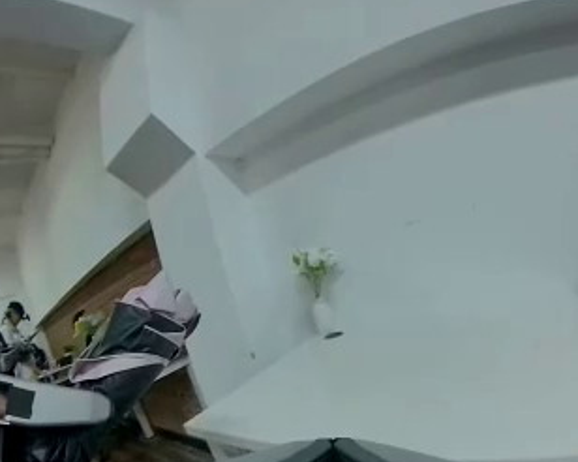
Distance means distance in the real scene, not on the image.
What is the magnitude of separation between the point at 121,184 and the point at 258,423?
1567mm

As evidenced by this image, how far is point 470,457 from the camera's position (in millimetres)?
188

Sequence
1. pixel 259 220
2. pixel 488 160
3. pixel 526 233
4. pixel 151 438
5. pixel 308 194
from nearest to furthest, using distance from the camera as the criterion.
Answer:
pixel 526 233 < pixel 488 160 < pixel 308 194 < pixel 259 220 < pixel 151 438

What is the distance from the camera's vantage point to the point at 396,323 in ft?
2.493

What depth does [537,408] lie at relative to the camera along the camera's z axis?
0.209m

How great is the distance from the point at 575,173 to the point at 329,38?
2.421 ft

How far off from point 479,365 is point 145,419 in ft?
8.472

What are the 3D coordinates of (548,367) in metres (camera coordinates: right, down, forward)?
(0.379, 0.179, 0.276)

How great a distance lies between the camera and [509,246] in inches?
24.28

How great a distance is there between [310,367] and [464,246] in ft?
1.721

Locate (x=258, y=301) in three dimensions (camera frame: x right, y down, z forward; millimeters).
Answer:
(-117, 252, 1015)

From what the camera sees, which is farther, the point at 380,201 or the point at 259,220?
the point at 259,220

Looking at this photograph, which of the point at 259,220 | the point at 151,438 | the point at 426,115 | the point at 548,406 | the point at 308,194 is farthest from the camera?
the point at 151,438

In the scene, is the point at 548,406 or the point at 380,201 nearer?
the point at 548,406

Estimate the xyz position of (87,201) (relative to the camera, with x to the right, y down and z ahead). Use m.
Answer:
(-1.436, -0.264, 1.906)

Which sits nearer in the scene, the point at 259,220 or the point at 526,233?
the point at 526,233

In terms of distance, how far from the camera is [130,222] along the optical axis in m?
1.500

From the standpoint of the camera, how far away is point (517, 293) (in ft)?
1.951

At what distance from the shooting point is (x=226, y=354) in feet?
3.228

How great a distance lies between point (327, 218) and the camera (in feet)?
3.084

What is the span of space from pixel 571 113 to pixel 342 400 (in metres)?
0.889

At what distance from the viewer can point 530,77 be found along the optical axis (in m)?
0.586

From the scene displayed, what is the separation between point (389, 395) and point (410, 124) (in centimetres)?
72.9
